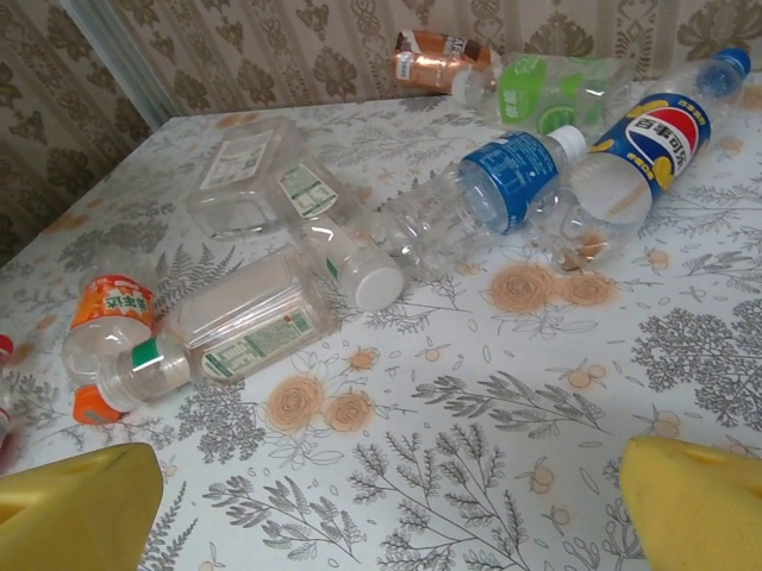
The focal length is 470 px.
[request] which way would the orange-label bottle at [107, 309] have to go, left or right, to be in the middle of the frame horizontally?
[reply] right
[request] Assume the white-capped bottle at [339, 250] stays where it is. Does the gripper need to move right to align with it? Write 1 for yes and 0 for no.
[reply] 0
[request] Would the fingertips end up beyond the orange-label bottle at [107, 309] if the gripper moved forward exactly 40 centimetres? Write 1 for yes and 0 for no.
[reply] 1
